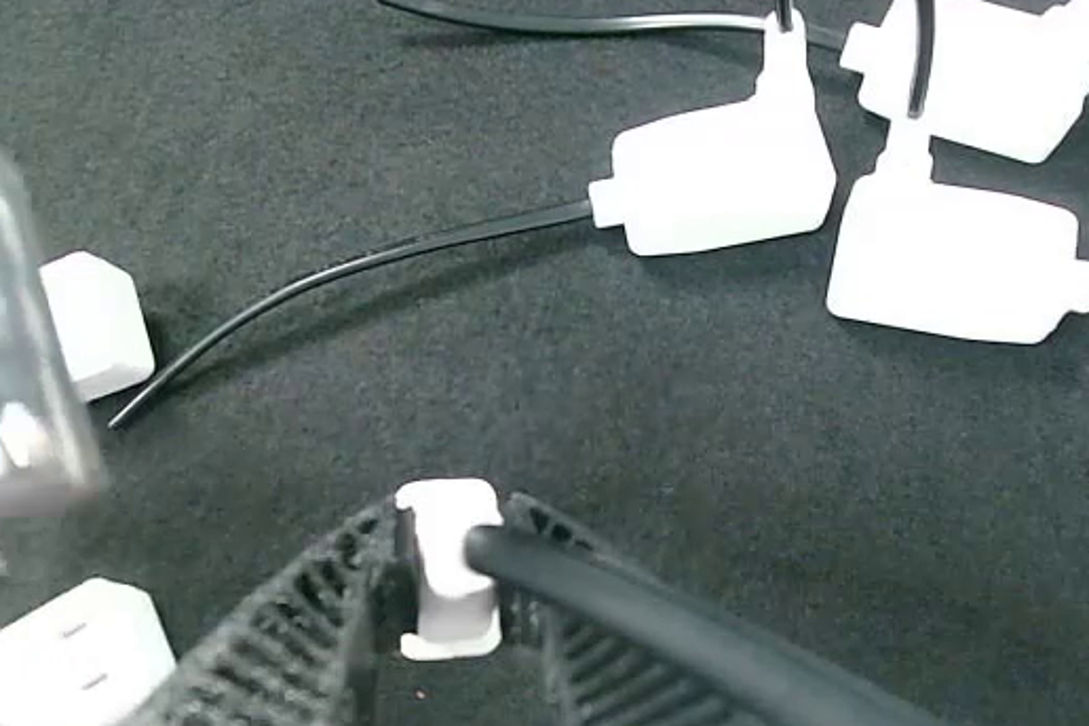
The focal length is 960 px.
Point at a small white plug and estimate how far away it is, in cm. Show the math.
Pixel: (444, 594)
Edges: (447, 480), (452, 657)
Apparent size = sqrt((452 - 447)**2 + (657 - 480)**2) = 177 px
Physical size ~ 2.4 cm
Depth = focal length * physical size / apparent size = 960 * 2.4 / 177 = 13.0 cm
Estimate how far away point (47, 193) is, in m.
0.26
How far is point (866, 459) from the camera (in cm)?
21.1
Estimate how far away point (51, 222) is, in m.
0.26
